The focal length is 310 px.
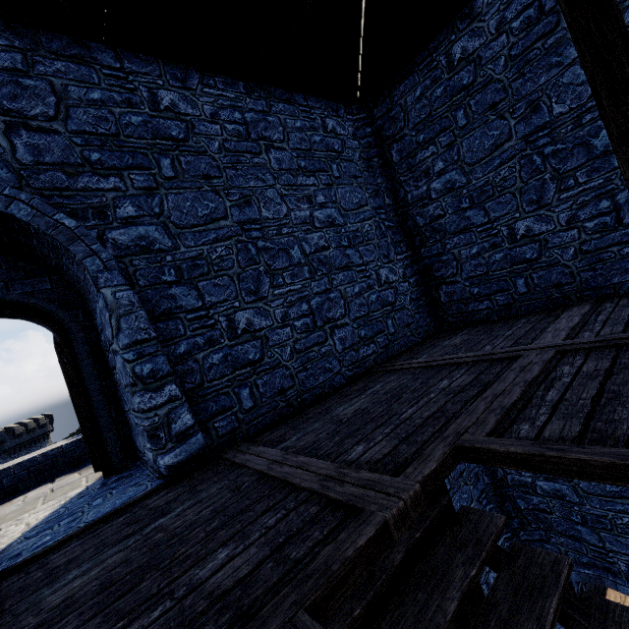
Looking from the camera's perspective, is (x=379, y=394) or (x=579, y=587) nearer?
(x=379, y=394)

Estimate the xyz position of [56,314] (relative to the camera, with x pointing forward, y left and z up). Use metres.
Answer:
(4.43, 3.64, 0.01)

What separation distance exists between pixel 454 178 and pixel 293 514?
7.03 metres

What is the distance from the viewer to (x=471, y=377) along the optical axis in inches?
148

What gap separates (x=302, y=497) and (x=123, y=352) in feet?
8.52

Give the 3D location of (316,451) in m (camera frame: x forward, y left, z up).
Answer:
(3.16, -0.02, -1.38)

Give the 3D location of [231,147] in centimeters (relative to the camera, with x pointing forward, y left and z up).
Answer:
(531, 140, 281)

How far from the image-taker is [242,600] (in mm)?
1629

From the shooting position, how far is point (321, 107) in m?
6.94

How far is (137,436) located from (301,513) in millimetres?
3109

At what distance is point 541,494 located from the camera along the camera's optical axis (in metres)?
7.05

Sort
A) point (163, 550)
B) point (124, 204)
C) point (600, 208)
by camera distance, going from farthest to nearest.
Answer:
1. point (600, 208)
2. point (124, 204)
3. point (163, 550)

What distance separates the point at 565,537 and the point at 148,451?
8.71m

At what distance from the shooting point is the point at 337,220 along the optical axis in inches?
254

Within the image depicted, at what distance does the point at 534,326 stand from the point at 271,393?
4.31 meters

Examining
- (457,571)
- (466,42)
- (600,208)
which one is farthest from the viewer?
(466,42)

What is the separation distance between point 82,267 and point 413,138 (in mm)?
7037

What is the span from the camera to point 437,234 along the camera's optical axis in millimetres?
7324

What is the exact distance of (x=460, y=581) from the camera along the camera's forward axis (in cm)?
193

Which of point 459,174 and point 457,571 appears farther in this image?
point 459,174

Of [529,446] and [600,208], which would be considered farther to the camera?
[600,208]

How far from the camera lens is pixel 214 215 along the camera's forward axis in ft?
15.9

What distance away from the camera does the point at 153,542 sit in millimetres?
2504
